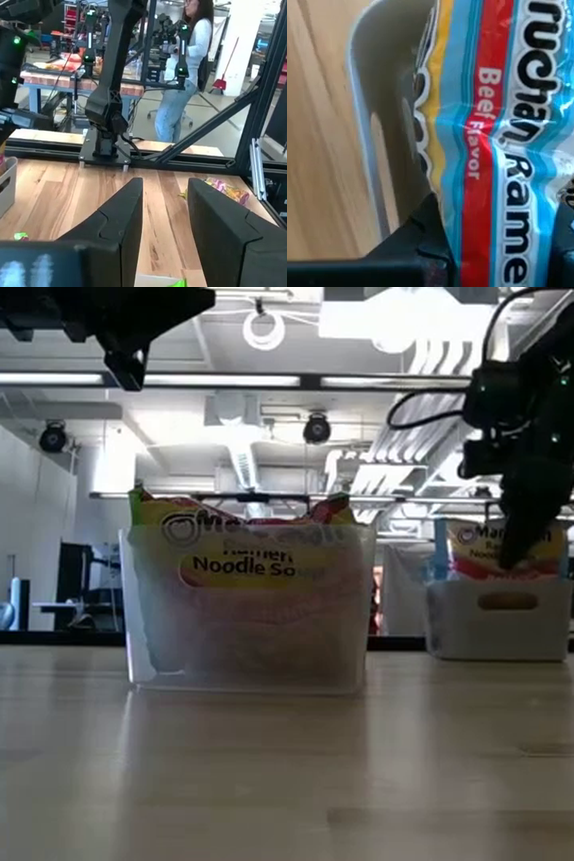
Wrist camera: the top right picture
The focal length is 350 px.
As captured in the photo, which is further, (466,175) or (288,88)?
(288,88)

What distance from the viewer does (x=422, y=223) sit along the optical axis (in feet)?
0.237

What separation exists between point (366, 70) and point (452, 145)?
0.092 m

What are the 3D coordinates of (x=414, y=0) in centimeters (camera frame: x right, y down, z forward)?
(-0.6, -5.4, 13.0)

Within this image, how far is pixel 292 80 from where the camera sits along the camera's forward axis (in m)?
0.211

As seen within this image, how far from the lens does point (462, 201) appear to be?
0.204 ft

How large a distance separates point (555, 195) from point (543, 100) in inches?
0.72

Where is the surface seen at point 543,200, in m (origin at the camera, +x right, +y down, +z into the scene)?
(0.021, 0.010, 0.062)

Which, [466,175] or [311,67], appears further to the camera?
[311,67]

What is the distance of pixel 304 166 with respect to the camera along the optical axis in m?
0.212

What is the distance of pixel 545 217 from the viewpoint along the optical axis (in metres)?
0.061

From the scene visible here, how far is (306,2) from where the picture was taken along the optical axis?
210 millimetres

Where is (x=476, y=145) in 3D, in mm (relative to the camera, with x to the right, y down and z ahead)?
(8, 0, 62)

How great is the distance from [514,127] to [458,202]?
0.056ft

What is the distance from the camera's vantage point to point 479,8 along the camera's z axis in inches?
2.53

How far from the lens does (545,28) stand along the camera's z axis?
62 millimetres

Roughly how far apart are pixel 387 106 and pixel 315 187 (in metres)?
0.072

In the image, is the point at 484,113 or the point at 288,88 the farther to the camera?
the point at 288,88

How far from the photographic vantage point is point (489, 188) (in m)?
0.061
